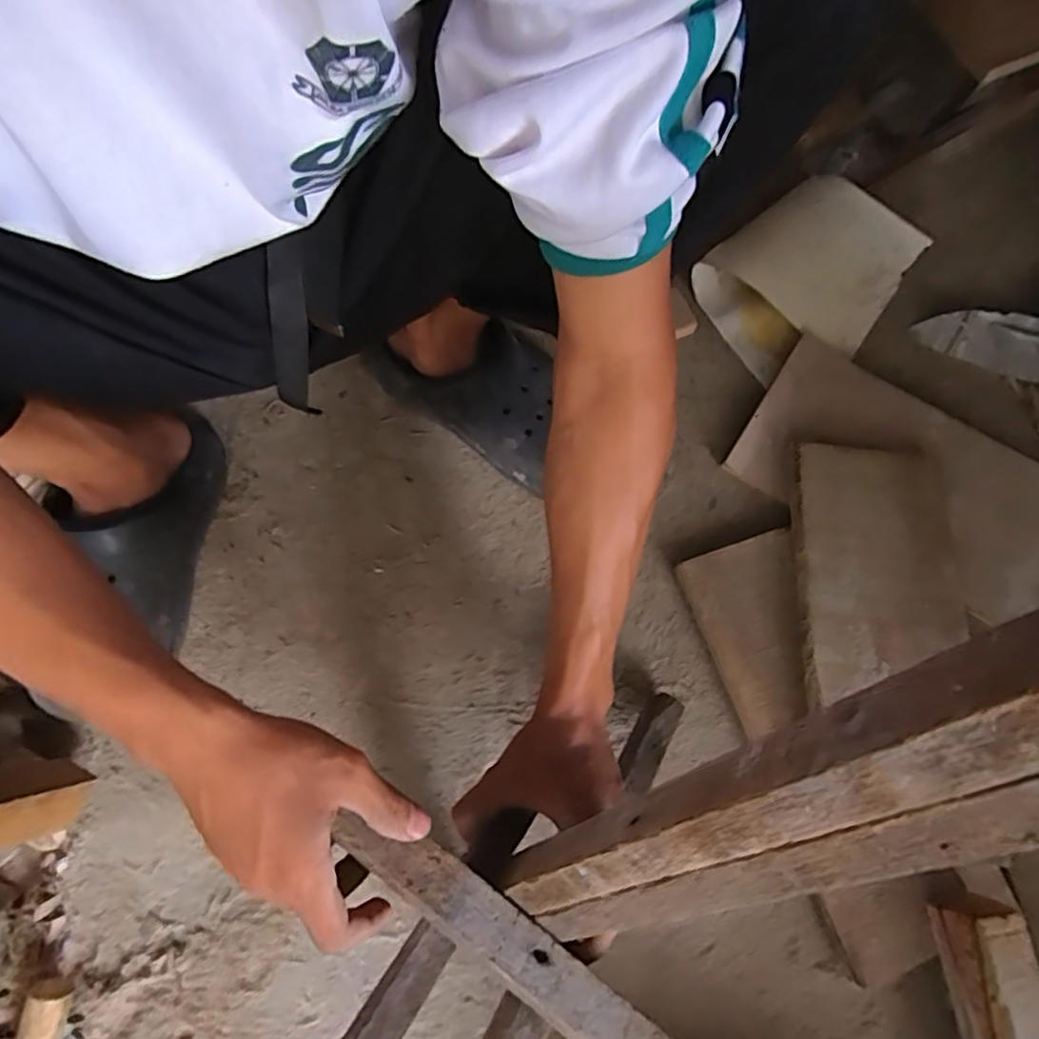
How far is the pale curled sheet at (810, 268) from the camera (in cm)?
65.3
